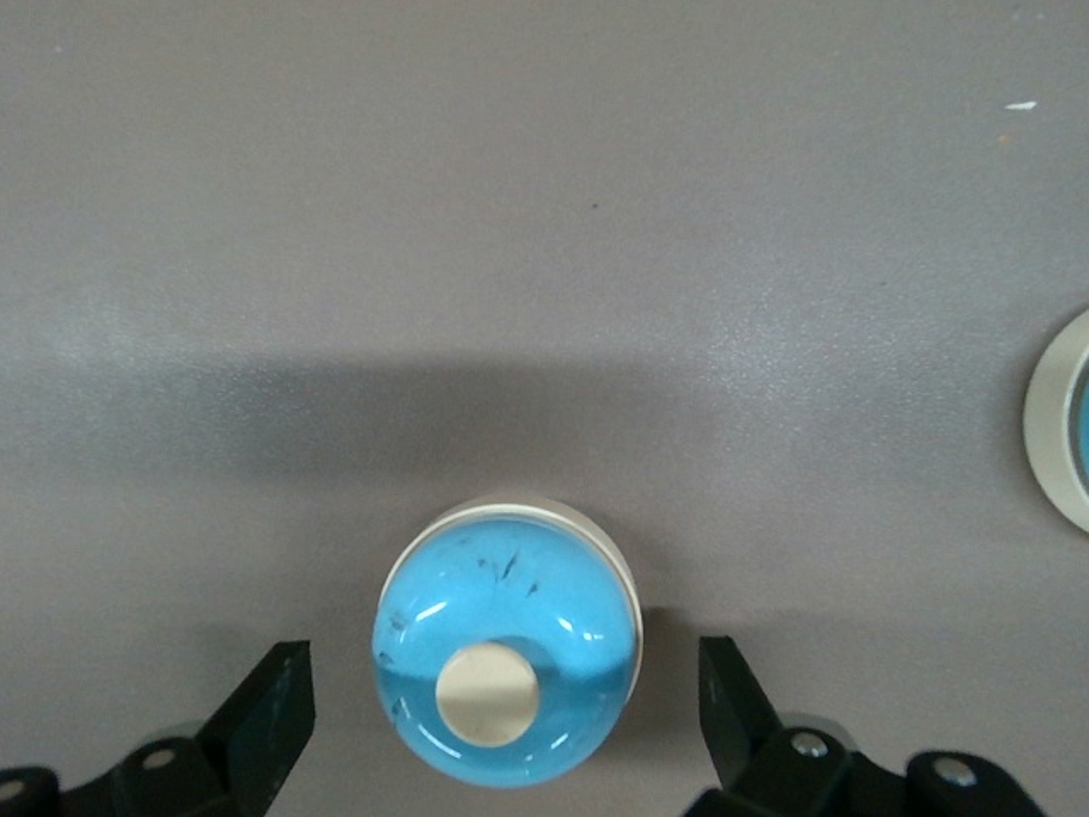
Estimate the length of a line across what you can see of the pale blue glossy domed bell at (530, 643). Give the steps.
True size ≈ 5.7 cm
Edge pixels: (373, 643), (640, 643)
Apparent size = 640 - 373 = 267 px
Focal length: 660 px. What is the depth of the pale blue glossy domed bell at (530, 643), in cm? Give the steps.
Distance from the camera = focal length · true size / apparent size = 660 · 5.7 / 267 = 14.1 cm
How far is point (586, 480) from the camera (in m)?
0.17
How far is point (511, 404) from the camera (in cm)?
16.5
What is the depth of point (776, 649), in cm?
16.3
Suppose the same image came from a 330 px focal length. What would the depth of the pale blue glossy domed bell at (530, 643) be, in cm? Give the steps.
Distance from the camera = focal length · true size / apparent size = 330 · 5.7 / 267 = 7.0 cm
